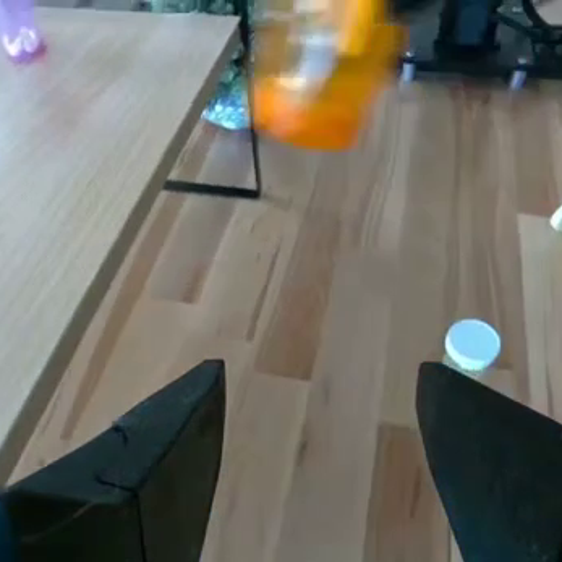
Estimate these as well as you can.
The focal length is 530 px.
### If the gripper ignored the item closer to the image's top edge, which of the white cap at column 472, row 339 or the orange bottle at column 329, row 41 would it pick?
the white cap

### Reading the photo as a north-up map, which of the white cap at column 472, row 339 or the orange bottle at column 329, row 41 would you reach first when walking in from its northern edge?
the orange bottle

### Were the orange bottle at column 329, row 41 and the white cap at column 472, row 339 swapped, would the camera then see the white cap at column 472, row 339 to the left or right of the orange bottle at column 329, row 41?
left

### From the camera's viewpoint, should the orange bottle at column 329, row 41 be moved left or right to close the sideways gap to the white cap at column 472, row 339?
right

